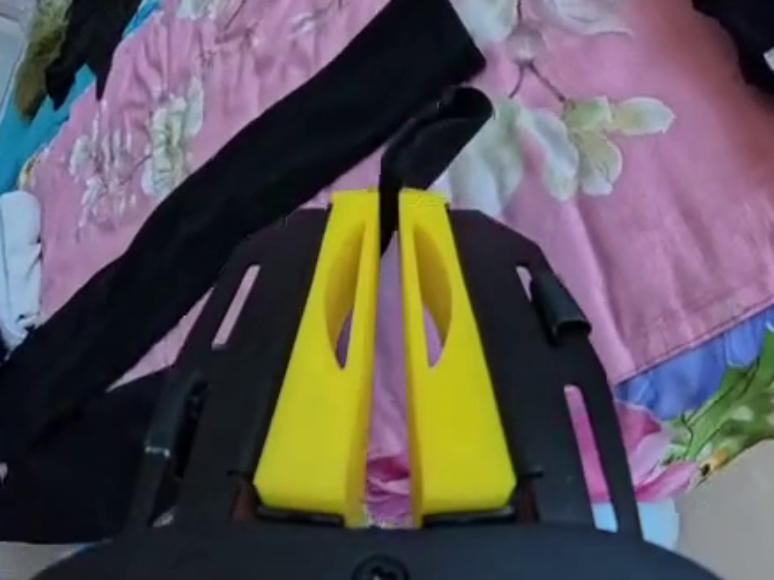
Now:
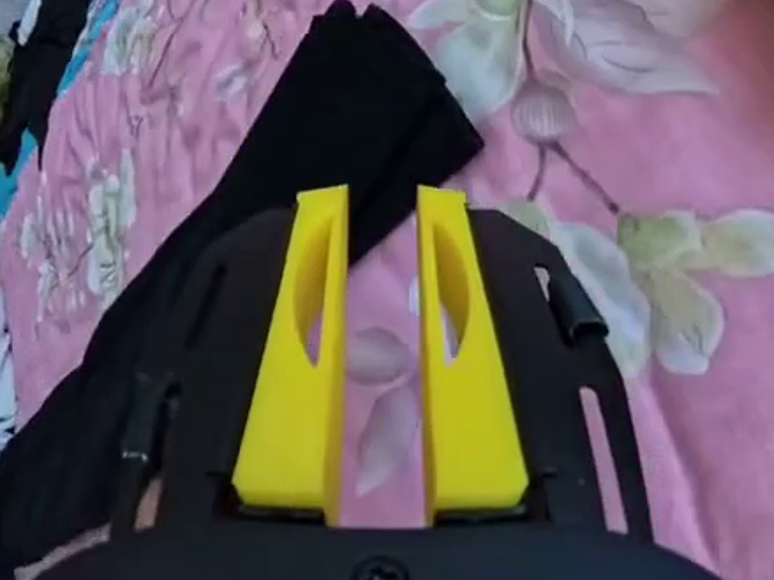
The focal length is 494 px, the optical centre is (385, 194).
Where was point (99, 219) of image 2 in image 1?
[161, 134]
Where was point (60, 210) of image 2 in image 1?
[118, 130]
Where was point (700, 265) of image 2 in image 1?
[610, 129]
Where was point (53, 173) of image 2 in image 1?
[115, 100]
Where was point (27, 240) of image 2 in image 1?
[77, 159]
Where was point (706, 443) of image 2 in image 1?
[611, 240]
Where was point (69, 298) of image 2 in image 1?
[118, 203]
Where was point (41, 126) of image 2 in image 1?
[103, 62]
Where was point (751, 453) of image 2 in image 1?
[642, 246]
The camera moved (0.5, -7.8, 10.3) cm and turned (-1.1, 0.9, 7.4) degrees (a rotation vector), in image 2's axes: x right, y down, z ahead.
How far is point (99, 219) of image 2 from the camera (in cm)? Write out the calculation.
In image 1: (161, 134)
Lens distortion: too large to triangulate
Estimated depth ≈ 48.7 cm
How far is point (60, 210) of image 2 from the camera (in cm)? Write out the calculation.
In image 1: (118, 130)
Lens distortion: too large to triangulate
Estimated depth ≈ 57.5 cm
